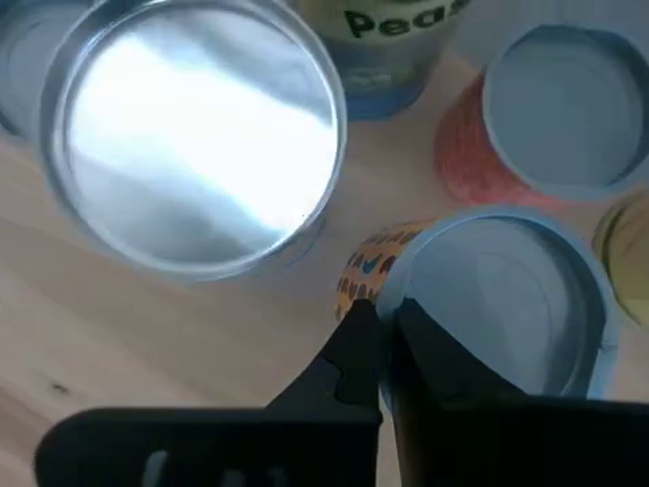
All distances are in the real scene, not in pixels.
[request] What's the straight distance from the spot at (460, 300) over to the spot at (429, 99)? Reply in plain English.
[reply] I get 27.4 cm.
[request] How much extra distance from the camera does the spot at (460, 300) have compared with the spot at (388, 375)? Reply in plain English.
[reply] My estimate is 2.8 cm.
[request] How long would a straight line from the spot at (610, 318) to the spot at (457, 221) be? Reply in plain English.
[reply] Straight line: 5.0 cm.
